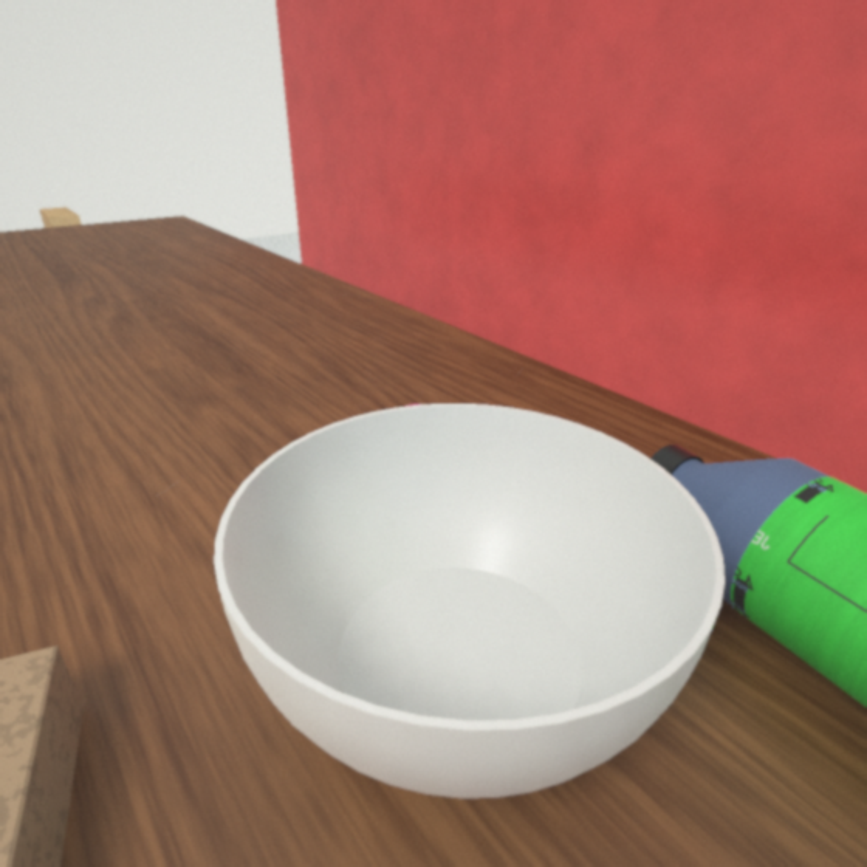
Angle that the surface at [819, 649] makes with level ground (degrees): 77
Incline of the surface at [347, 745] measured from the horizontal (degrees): 81
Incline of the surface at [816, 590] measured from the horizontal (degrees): 68
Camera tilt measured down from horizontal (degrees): 29
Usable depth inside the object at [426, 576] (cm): 6.9
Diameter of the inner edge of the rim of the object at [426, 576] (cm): 15.8
